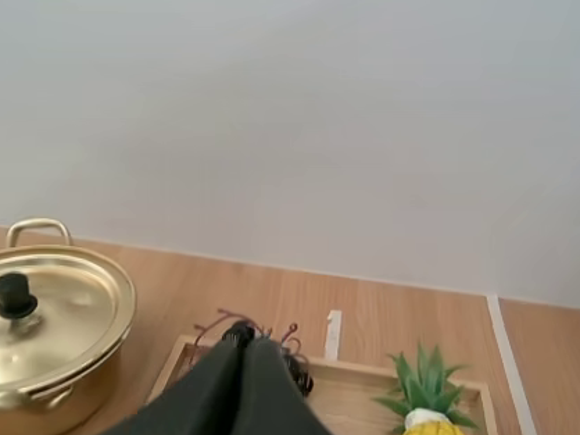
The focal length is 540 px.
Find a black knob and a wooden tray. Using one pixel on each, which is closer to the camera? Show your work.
Black knob: pixel (18, 303), depth ≈ 38.7 cm
Wooden tray: pixel (346, 387), depth ≈ 44.5 cm
Compare the depths: 38.7 < 44.5
Answer: black knob
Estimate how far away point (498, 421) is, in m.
0.438
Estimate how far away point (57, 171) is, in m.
0.570
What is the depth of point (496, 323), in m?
0.543
